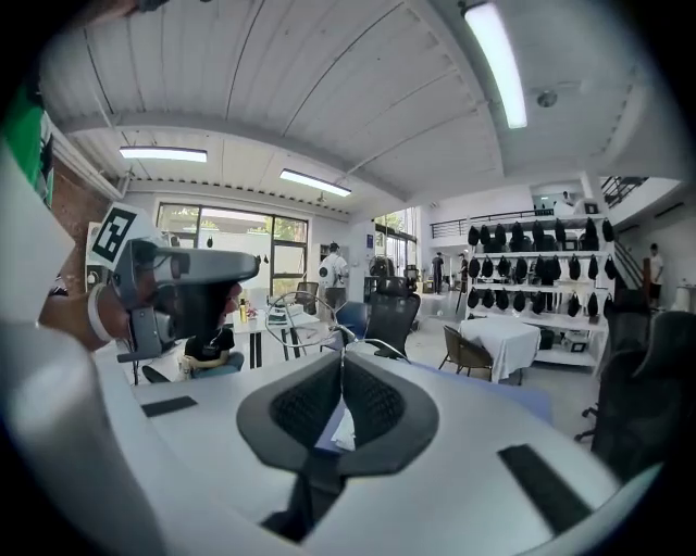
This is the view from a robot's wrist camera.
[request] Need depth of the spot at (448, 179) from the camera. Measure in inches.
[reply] 99.0 in
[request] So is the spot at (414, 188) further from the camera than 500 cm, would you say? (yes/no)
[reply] No
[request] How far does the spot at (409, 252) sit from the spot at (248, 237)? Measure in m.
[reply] 5.052 m
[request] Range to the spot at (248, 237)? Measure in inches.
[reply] 143.1 in
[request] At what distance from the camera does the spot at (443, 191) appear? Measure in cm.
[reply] 271.6 cm
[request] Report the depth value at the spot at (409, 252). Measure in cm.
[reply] 560.5 cm
